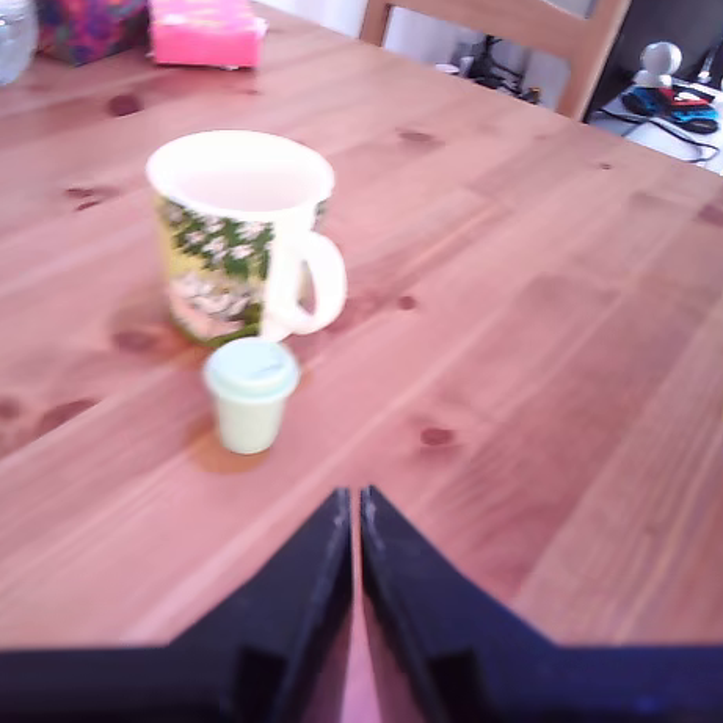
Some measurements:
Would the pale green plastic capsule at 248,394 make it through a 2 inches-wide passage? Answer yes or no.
yes
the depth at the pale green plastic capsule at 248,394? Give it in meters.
0.270 meters
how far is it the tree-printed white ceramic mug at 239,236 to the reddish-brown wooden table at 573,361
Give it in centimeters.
18.9 centimeters
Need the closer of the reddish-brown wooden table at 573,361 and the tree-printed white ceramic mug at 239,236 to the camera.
the tree-printed white ceramic mug
